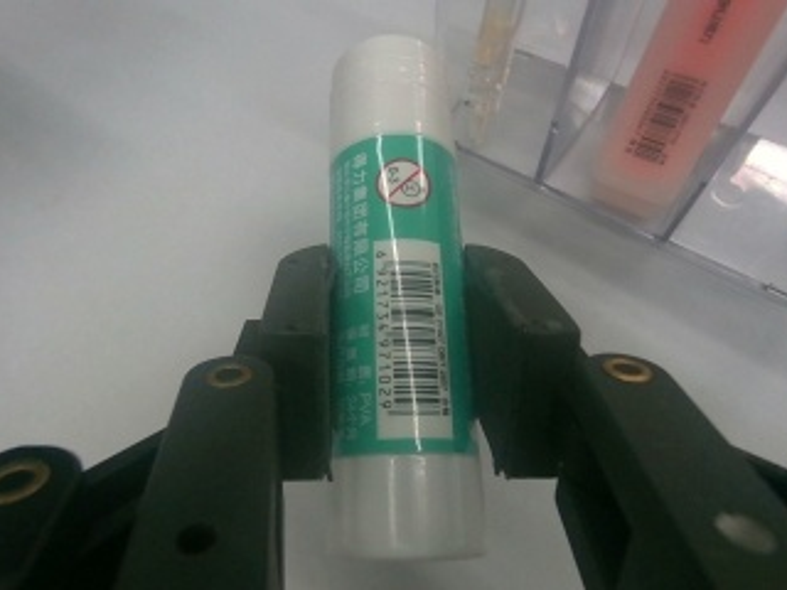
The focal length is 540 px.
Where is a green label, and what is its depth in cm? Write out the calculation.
Location: (399, 342)
Edges: (386, 136), (405, 452)
Span in pixels = √((405 − 386)² + (452 − 136)²) = 317 px
Real span ≈ 5.8 cm
Depth = focal length × real span / span in pixels = 540 × 5.8 / 317 = 9.9 cm
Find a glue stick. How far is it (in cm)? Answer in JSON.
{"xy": [407, 480], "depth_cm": 8.3}
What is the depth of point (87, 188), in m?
0.188
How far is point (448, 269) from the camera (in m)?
0.097
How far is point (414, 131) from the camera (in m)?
0.104
